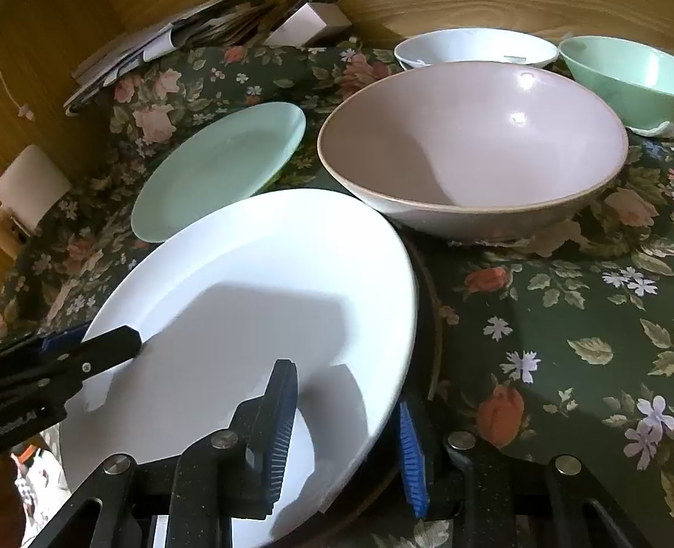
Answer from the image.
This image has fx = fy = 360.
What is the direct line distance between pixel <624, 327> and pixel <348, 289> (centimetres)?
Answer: 12.2
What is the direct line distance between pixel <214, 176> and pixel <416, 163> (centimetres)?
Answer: 19.4
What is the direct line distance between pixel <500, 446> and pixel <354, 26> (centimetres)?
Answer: 41.1
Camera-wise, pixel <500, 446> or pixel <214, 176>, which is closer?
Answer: pixel <500, 446>
